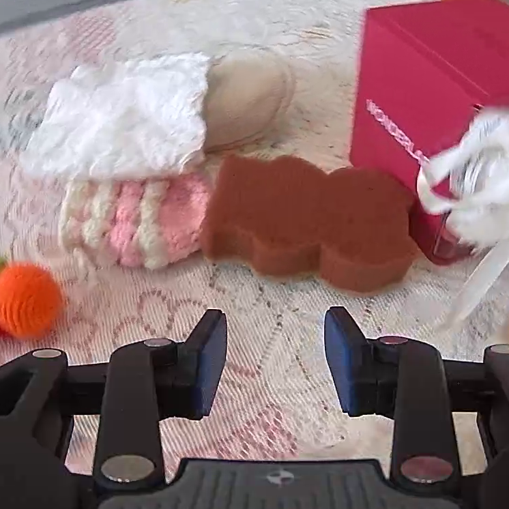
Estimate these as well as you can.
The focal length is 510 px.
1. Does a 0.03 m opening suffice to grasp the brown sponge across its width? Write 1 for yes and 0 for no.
0
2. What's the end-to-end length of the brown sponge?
0.11 m.
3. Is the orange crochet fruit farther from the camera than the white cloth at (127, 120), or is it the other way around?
The white cloth.
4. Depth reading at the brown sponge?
0.27 m.
